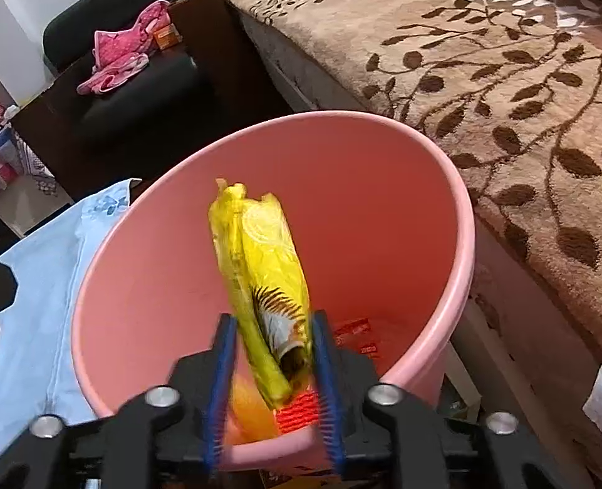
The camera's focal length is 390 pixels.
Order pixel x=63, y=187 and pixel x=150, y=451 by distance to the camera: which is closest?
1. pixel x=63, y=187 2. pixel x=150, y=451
2
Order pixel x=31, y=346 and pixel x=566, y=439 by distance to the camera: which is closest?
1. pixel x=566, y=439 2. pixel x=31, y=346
1
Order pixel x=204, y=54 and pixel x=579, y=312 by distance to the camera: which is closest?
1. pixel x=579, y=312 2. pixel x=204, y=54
1
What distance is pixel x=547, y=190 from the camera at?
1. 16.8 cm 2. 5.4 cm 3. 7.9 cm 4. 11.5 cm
1
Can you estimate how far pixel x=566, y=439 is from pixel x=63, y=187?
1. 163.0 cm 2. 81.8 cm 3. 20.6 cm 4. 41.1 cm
1
